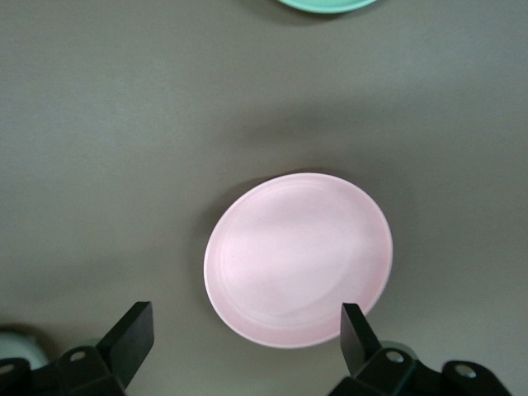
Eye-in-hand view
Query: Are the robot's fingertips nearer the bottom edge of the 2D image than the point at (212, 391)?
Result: no
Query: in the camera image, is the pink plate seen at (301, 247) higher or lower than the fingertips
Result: higher
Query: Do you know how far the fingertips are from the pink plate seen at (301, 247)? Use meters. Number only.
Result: 0.195
